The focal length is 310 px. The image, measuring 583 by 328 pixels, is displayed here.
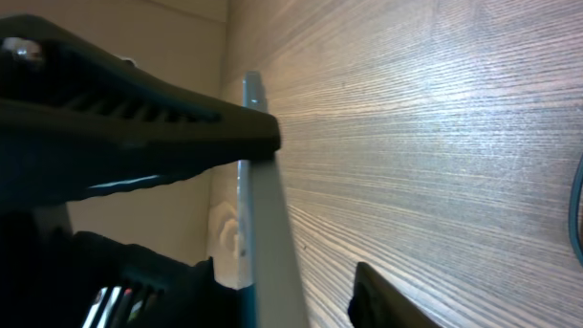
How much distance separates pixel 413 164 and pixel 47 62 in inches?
9.98

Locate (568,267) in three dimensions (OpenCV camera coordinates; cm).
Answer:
(15.3, 5.7, 17.4)

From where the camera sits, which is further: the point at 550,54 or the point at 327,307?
the point at 327,307

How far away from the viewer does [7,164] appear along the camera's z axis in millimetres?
50

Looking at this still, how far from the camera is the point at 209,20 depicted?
2.517ft

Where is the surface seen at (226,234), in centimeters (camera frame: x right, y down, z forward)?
(-14.3, 15.5, 67.5)

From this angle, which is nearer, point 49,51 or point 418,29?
point 49,51

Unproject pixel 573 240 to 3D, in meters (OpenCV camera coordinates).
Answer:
(0.153, 0.042, 0.171)

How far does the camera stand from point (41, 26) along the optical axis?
0.252 ft

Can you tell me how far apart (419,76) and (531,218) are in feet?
0.45

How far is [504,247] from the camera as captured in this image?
20.2 cm

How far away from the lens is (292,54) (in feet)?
1.53

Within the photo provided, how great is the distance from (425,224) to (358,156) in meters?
0.10

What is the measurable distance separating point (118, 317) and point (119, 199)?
68.2cm

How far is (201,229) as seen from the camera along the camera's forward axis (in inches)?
31.71

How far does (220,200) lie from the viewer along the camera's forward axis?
73.4 centimetres

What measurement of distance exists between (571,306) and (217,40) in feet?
2.62

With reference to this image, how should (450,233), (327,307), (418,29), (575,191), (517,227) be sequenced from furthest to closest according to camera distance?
(327,307), (418,29), (450,233), (517,227), (575,191)

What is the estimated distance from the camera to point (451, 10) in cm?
24.5

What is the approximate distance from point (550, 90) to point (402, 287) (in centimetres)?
18.0

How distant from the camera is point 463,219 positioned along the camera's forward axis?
0.23 meters

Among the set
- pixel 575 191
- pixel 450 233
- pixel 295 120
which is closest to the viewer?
pixel 575 191

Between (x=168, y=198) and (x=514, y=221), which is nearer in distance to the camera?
(x=514, y=221)
